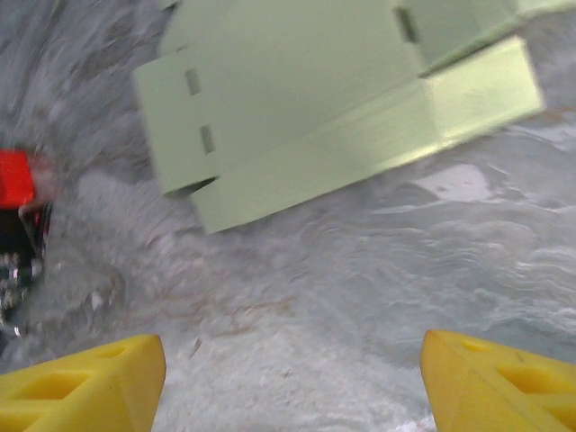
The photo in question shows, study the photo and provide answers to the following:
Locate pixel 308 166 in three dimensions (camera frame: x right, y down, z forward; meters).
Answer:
(0.011, -0.030, 0.212)

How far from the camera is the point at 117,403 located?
0.071 m

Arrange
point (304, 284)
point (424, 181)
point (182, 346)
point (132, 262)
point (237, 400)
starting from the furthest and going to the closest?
point (132, 262) > point (182, 346) > point (237, 400) > point (304, 284) > point (424, 181)

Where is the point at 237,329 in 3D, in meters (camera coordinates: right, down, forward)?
(-0.040, 0.087, 0.270)

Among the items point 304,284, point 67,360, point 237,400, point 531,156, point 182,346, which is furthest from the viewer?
point 182,346

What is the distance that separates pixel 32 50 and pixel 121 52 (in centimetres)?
17.9

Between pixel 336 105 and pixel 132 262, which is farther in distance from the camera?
pixel 132 262

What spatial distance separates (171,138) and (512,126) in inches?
8.37

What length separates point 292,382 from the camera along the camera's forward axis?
0.245 metres

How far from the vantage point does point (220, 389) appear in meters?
0.282

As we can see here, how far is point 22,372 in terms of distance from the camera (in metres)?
0.072

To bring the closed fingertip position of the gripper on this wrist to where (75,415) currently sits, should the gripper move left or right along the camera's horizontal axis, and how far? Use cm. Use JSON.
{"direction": "left", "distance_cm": 3.7}

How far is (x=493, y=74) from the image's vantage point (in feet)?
0.532

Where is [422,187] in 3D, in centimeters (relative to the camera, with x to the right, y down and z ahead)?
(7.4, -1.6, 19.3)

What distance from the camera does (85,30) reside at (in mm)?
356

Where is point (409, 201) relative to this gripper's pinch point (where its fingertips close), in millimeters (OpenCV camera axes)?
(67, -44, 104)

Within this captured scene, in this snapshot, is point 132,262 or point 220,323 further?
point 132,262

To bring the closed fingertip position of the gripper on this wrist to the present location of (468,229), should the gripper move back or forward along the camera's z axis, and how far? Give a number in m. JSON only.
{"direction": "forward", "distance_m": 0.089}

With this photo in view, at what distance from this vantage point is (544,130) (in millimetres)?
163

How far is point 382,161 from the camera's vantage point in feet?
0.630

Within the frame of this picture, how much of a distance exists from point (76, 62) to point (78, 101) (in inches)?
1.59

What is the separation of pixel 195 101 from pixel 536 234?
8.80 inches

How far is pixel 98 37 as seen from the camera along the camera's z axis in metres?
0.344

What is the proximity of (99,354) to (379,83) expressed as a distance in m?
0.170

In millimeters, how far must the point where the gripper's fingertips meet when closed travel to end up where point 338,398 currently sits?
161

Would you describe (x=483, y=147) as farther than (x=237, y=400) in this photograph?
No

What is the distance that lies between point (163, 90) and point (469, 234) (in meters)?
0.226
